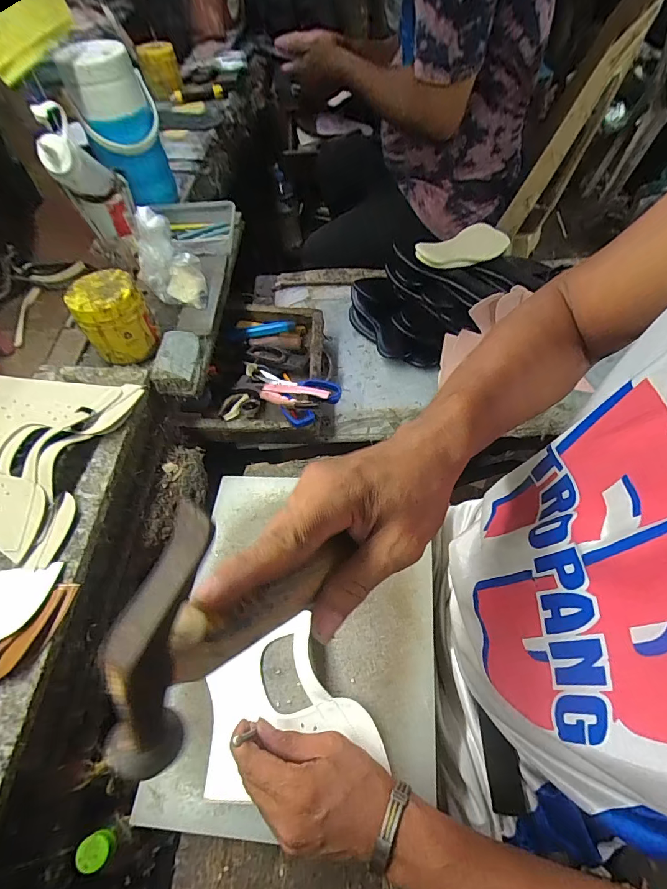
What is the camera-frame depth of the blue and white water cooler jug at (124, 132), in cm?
69.6
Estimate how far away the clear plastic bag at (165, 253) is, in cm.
63.0
